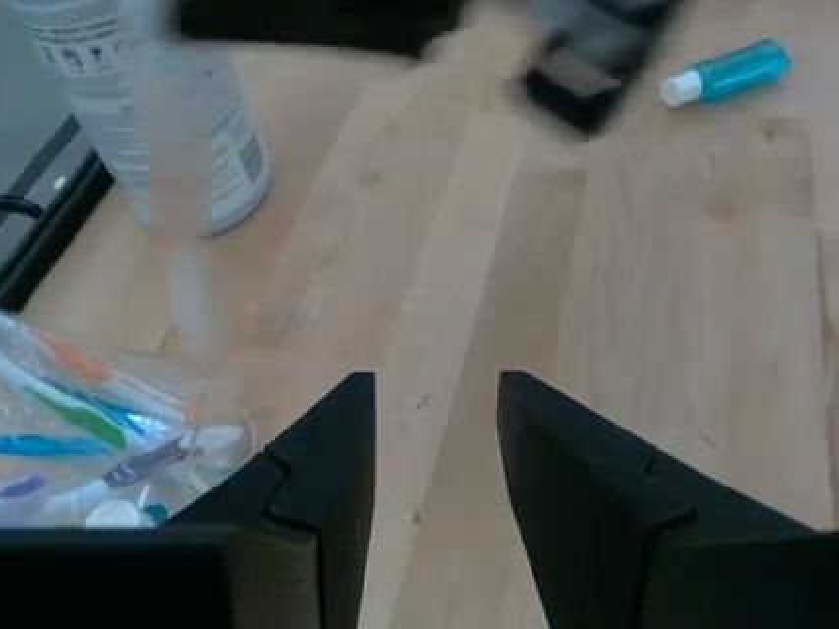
For the fingertips to be even with the toothbrush near x=219, y=435, the arm must advance 7.8 inches.
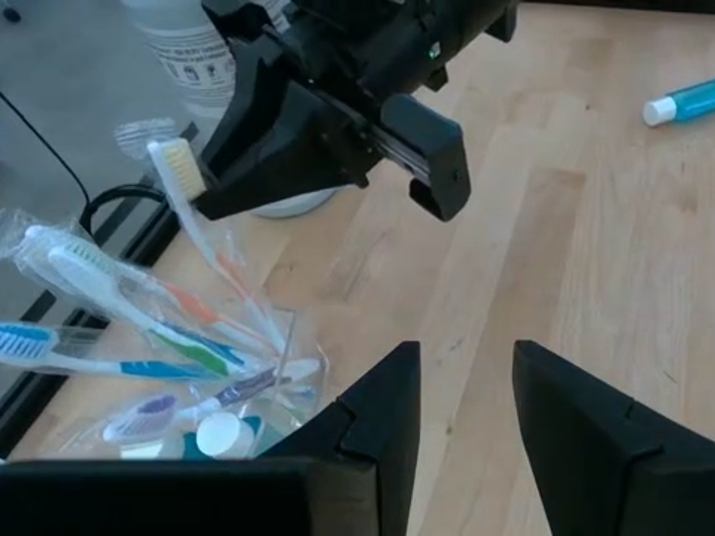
For the fingertips to be even with the toothbrush near x=17, y=344, the arm must advance 3.6 inches.
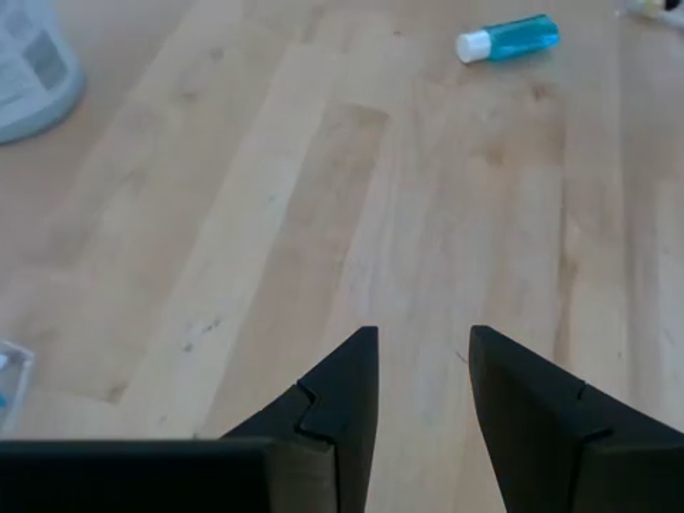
For the fingertips to be even with the white canister, the arm must advance 7.4 inches.
